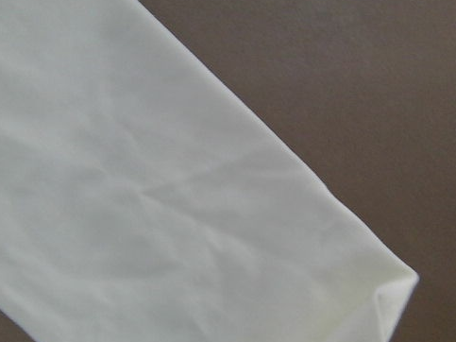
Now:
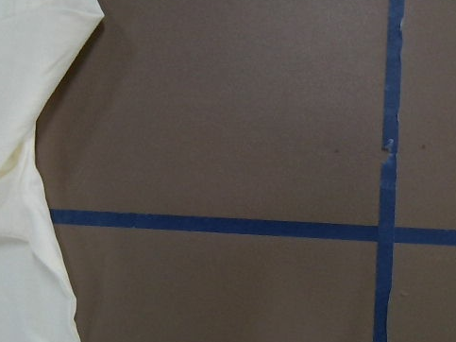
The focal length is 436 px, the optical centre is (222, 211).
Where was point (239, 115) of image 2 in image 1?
out of view
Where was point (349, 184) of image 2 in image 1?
out of view
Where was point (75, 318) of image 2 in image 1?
out of view
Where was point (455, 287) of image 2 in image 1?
out of view
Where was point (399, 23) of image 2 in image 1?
out of view
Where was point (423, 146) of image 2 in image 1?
out of view
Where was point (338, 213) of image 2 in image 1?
out of view
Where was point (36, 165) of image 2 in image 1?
out of view
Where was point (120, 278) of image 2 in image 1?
out of view
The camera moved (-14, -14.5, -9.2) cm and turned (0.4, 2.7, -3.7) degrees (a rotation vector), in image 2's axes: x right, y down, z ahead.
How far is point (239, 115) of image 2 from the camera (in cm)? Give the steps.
In image 1: out of view, so can't triangulate
Depth: about 28.7 cm
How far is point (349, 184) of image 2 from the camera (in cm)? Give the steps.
In image 1: out of view, so can't triangulate
Depth: about 28.1 cm
